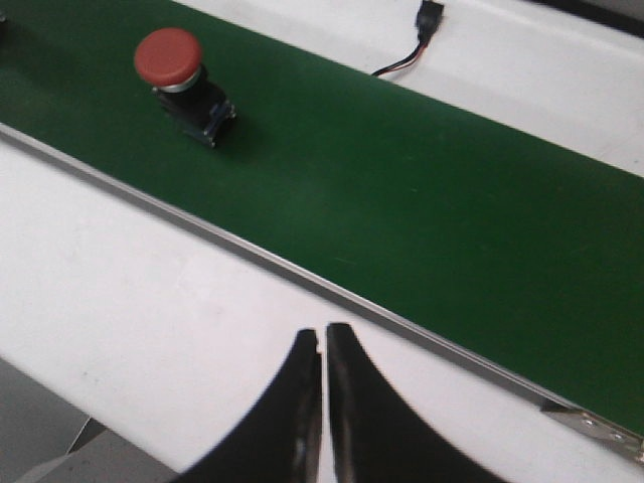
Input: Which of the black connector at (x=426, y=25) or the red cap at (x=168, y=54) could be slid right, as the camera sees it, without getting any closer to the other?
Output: the black connector
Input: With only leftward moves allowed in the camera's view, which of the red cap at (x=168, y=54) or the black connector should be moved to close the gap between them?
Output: the black connector
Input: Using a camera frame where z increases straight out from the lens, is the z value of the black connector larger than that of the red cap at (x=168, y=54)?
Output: yes
